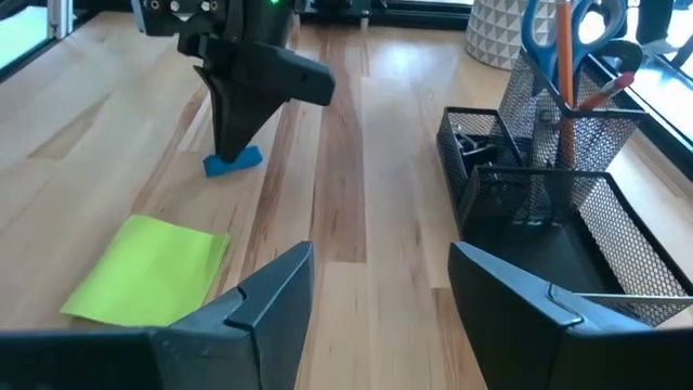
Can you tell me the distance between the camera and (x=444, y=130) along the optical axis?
1.081ft

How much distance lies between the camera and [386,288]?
0.24 metres

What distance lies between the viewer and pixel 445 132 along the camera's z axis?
325 millimetres

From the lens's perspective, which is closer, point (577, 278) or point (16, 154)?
point (577, 278)

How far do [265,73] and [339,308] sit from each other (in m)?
0.16

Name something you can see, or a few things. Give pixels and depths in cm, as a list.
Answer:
- organizer (541, 185): 26.4 cm

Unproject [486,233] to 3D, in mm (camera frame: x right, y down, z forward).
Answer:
(104, 30, 275)

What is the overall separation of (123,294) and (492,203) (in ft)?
0.85

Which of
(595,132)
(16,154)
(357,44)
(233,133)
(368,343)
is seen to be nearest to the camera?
(368,343)

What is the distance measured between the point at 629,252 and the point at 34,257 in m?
0.42

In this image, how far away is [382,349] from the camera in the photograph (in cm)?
20.9

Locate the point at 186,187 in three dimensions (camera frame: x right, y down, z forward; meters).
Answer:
(-0.138, -0.006, 0.291)

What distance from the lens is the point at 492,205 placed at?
272 millimetres

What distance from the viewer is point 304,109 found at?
0.38 m

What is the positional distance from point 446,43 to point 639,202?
0.33m

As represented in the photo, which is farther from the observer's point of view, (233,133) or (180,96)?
(180,96)

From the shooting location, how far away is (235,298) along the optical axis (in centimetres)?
6.8

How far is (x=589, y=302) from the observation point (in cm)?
6.8
